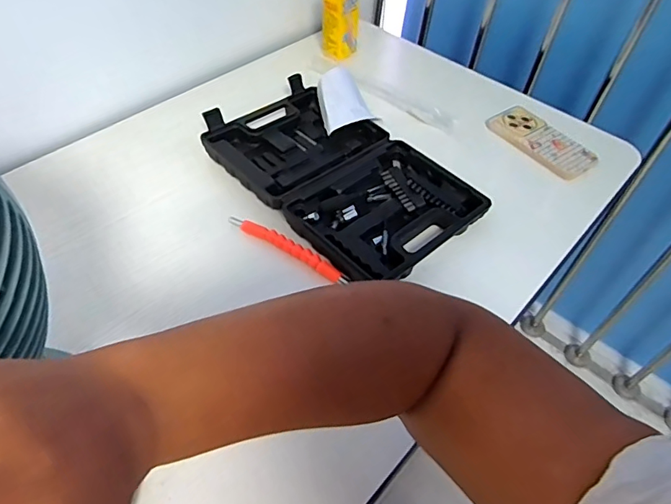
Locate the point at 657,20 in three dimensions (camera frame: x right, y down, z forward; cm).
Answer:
(52.0, -37.4, 79.5)

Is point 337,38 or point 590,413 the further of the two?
point 337,38

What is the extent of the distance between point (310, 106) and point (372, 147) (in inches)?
5.33

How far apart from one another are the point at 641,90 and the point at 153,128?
0.833 metres

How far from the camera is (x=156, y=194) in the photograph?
0.643 m

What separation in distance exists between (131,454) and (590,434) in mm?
217

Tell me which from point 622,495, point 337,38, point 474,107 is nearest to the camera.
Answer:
point 622,495

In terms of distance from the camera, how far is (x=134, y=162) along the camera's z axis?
0.682 metres

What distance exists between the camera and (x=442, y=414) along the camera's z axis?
285mm

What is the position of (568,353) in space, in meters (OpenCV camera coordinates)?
(0.596, 0.259, 1.256)

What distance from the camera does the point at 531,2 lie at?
93.4 cm

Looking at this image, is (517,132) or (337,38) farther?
(337,38)

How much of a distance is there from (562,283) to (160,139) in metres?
1.022

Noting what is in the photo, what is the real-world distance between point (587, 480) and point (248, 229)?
44.1 centimetres

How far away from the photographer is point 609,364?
1233 mm

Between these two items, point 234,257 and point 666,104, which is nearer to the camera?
point 234,257

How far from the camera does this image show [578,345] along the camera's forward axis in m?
1.280

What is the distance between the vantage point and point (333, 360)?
25.7 cm

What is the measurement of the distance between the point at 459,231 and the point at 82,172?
1.643 feet

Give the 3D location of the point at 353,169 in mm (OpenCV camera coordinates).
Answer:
(23, -110, 652)

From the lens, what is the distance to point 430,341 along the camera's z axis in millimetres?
288

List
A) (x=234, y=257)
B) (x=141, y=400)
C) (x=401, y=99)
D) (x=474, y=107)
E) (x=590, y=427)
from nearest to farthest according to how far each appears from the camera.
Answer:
(x=141, y=400) → (x=590, y=427) → (x=234, y=257) → (x=474, y=107) → (x=401, y=99)

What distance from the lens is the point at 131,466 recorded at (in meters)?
0.171
